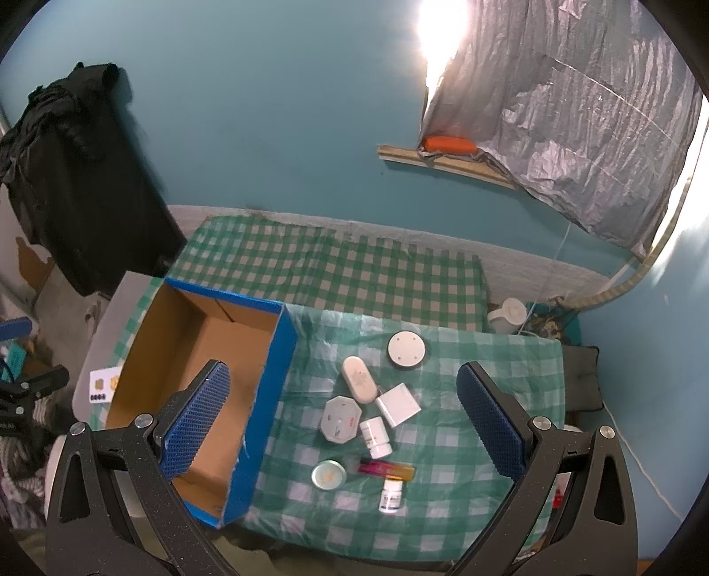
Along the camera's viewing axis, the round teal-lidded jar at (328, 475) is 27.5 centimeters out.
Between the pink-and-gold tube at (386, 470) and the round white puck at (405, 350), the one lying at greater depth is the round white puck.
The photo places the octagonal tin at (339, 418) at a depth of 35.2 centimeters.
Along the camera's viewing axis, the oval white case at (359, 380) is 37.6 centimeters out.
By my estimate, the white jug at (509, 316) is 92.5 centimeters from the camera.
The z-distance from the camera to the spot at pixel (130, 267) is 96.0 centimeters.
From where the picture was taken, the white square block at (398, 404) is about 35.5 centimeters away.
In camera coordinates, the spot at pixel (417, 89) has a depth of 52.5 centimeters.
